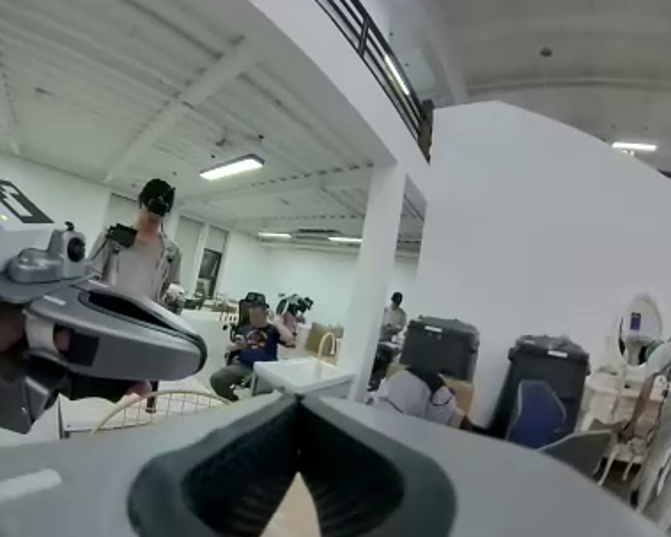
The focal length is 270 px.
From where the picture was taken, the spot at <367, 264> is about two hundred thirty-five centimetres away.
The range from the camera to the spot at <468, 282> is two hundred seventy-two centimetres.
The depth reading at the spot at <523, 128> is two hundred sixty-three centimetres.
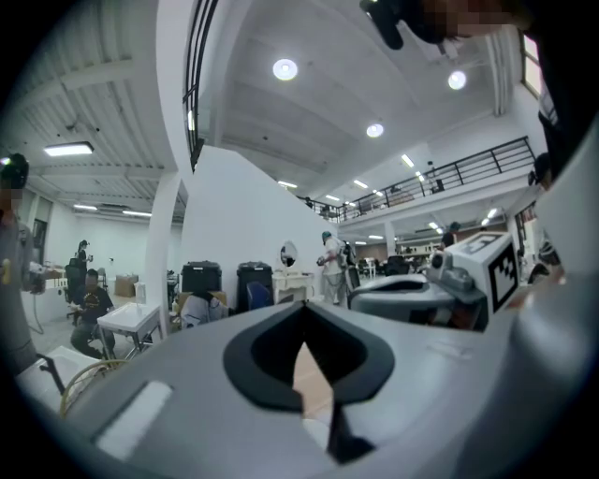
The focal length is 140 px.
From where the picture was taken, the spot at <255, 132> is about five hundred twenty-one centimetres away.
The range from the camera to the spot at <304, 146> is six hundred twenty-two centimetres.
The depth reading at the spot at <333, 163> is seven hundred forty-nine centimetres.
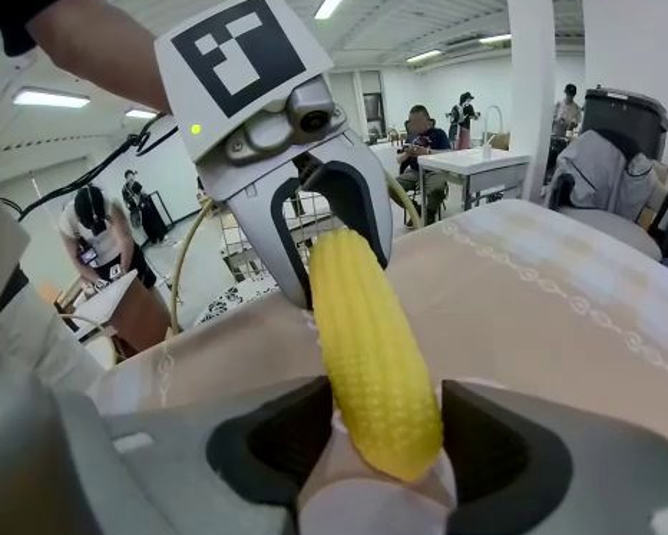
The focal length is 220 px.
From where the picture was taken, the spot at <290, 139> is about thirteen centimetres away.
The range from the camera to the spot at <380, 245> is sixteen centimetres.
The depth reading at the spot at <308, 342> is sixteen centimetres.
